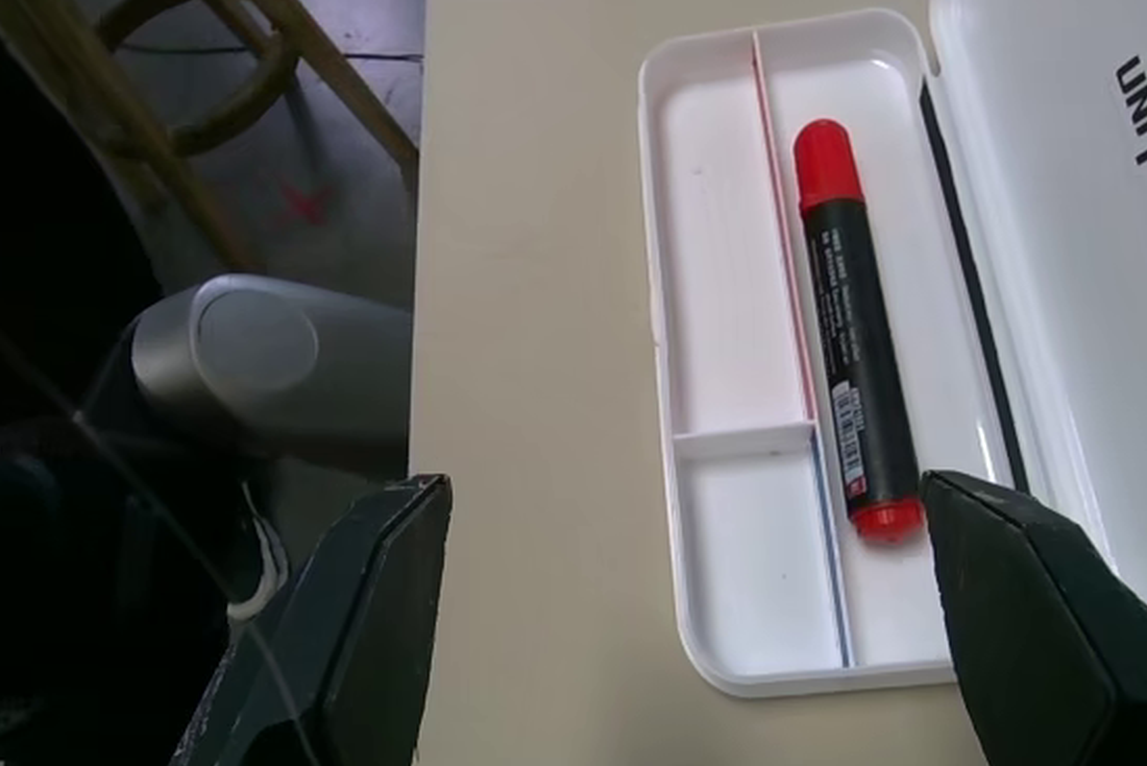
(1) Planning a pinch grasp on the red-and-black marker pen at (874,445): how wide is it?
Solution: 1.6 centimeters, roughly.
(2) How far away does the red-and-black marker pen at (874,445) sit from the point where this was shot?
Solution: Roughly 19.7 centimeters from the viewpoint.
